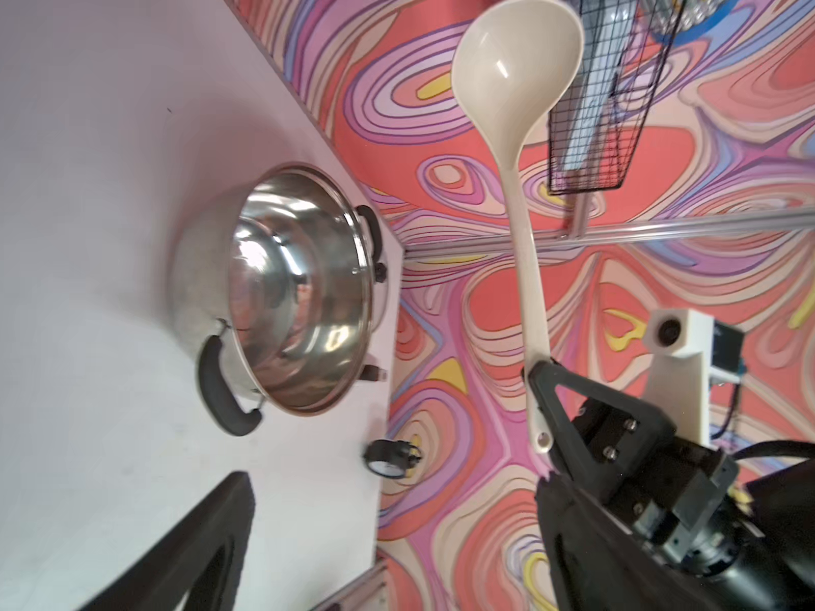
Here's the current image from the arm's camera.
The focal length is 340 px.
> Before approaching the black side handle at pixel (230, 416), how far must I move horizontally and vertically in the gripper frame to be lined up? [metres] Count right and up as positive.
-0.130, -0.109
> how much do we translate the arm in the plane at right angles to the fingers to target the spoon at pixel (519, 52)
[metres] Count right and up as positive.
0.088, 0.126
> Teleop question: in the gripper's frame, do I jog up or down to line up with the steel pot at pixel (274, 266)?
down
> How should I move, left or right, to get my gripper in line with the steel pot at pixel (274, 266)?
left
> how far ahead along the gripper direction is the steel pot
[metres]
0.385
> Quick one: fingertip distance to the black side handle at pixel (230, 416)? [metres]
0.218
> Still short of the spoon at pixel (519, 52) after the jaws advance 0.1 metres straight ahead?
Yes.
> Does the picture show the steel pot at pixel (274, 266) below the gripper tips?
No.
